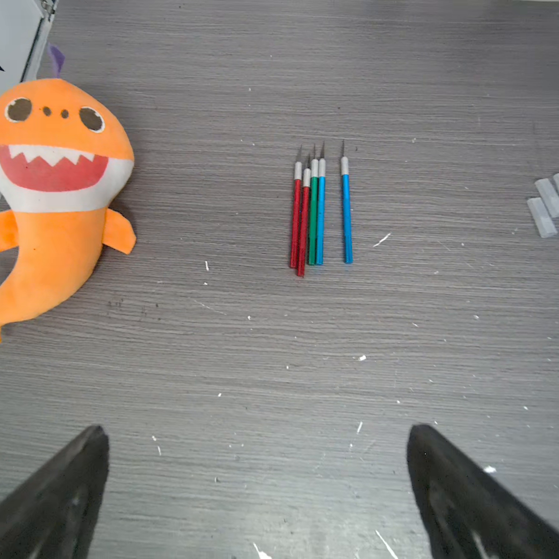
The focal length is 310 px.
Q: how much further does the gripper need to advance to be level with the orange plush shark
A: About 20.5 cm along the axis.
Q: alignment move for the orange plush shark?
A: 17.7 cm to the left and 2.1 cm up, roughly.
